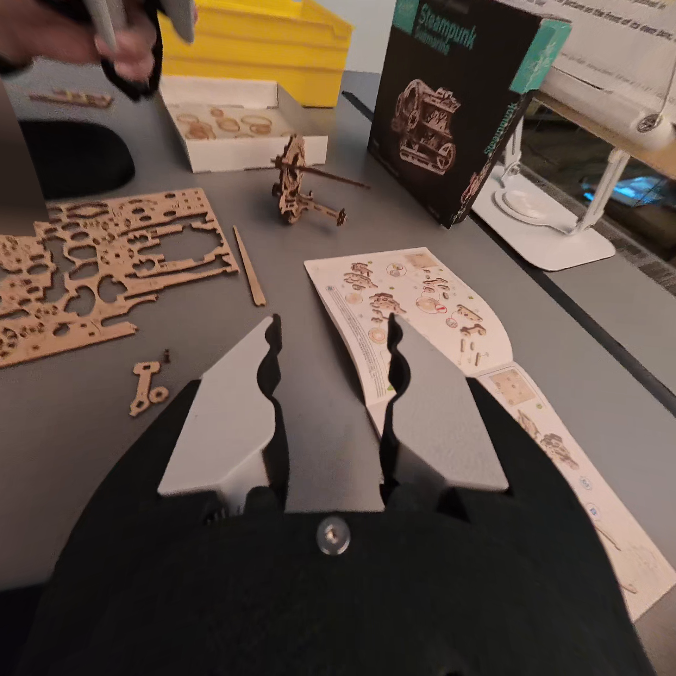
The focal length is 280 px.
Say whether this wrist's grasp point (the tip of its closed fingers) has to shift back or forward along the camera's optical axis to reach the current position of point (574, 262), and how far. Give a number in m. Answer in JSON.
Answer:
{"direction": "forward", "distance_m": 0.189}

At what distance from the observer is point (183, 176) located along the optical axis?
12.41 inches

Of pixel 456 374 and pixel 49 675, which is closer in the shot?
pixel 49 675

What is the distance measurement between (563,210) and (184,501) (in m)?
0.55

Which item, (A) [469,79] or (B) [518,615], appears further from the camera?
(A) [469,79]

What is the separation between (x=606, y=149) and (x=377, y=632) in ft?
15.59

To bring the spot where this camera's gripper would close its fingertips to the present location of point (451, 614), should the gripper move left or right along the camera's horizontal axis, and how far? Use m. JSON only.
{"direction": "right", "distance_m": 0.018}

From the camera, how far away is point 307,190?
1.118 feet

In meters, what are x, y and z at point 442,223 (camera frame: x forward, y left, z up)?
(0.340, -0.125, 0.138)

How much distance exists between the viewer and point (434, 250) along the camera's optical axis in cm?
31.5

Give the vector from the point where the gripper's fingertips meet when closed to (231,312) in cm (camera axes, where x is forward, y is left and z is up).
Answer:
(7.0, 8.2, 0.7)

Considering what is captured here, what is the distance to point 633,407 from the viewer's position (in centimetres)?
23.6

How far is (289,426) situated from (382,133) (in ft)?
1.32

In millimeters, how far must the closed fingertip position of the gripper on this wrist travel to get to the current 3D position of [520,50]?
264

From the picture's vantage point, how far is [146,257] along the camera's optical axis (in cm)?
23.5

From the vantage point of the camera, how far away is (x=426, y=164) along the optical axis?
0.34 metres

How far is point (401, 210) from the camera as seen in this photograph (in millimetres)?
350

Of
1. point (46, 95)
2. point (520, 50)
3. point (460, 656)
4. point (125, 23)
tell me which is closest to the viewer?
point (460, 656)

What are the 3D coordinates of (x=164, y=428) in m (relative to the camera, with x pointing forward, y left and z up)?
(0.075, 0.046, -0.024)

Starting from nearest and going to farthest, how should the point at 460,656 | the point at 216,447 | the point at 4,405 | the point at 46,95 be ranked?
1. the point at 460,656
2. the point at 216,447
3. the point at 4,405
4. the point at 46,95

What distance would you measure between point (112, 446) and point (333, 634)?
0.17m

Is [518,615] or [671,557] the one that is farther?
[671,557]

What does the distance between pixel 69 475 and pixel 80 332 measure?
3.61 inches

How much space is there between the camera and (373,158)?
418 mm

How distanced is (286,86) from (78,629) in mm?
600

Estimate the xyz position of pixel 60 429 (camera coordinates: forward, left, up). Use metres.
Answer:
(0.159, 0.155, -0.051)

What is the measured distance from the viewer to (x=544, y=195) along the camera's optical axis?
430 millimetres
